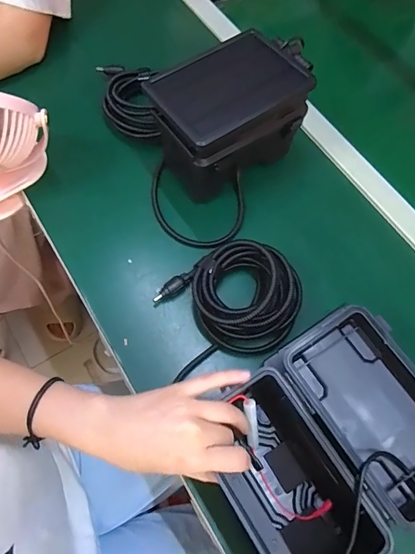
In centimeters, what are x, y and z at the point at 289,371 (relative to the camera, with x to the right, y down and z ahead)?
(7.7, 8.9, 38.8)

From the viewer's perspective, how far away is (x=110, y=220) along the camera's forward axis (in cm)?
51.7

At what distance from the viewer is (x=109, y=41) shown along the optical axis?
2.130 ft

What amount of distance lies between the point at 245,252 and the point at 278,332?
0.321 feet

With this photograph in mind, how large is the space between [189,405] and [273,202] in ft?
1.025

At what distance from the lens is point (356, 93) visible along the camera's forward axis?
925 millimetres

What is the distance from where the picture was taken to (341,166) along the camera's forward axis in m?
0.555

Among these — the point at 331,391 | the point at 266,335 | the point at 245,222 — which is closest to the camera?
the point at 331,391

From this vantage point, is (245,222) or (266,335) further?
(245,222)

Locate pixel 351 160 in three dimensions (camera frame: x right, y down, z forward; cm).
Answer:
(20.0, -16.2, 56.7)

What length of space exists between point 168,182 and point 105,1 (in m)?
0.380

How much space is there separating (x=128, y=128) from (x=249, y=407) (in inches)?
15.66

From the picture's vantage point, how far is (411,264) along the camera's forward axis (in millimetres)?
541

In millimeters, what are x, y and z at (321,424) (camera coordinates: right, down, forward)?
(102, 132, 374)

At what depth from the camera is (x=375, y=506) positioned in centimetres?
35.3

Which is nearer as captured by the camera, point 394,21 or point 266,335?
point 266,335

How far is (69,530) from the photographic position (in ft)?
1.526

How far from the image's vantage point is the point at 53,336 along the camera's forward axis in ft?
3.717

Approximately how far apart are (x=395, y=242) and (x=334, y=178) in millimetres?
116

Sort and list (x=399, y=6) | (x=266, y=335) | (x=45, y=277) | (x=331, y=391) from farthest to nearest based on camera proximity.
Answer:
(x=45, y=277) → (x=399, y=6) → (x=266, y=335) → (x=331, y=391)

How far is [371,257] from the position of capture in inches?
21.84

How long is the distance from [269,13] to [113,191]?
57.7 centimetres

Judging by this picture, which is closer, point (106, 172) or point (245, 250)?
point (245, 250)
